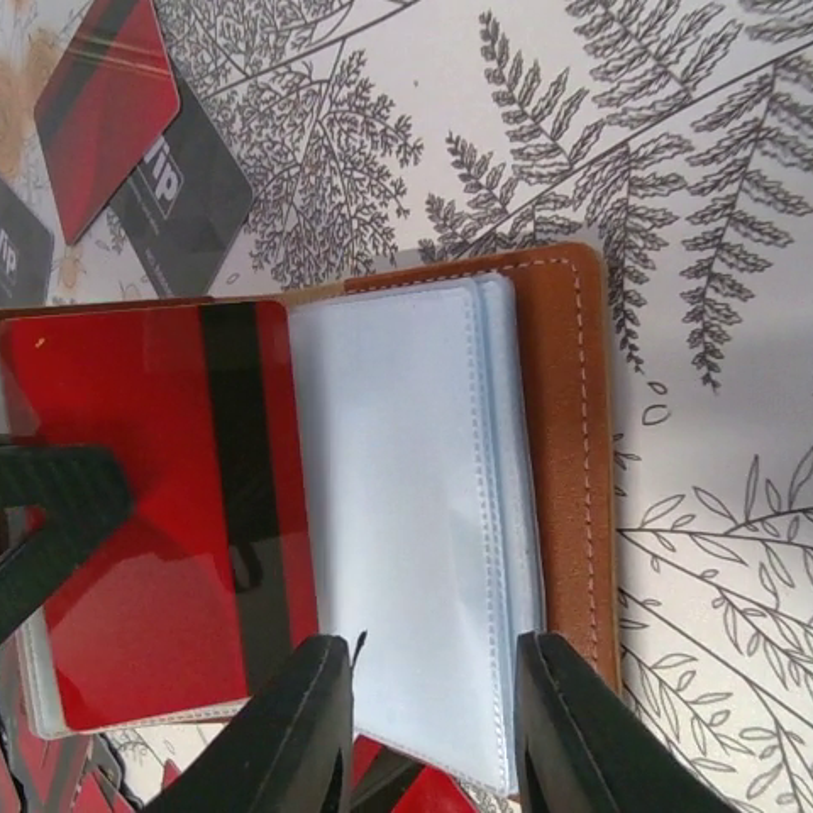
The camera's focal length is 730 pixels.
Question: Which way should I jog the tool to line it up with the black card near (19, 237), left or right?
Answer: Left!

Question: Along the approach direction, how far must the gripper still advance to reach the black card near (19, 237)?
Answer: I'd say 8.1 inches.

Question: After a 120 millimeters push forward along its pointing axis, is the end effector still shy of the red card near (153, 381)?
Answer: No

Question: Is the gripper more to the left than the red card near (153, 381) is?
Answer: No

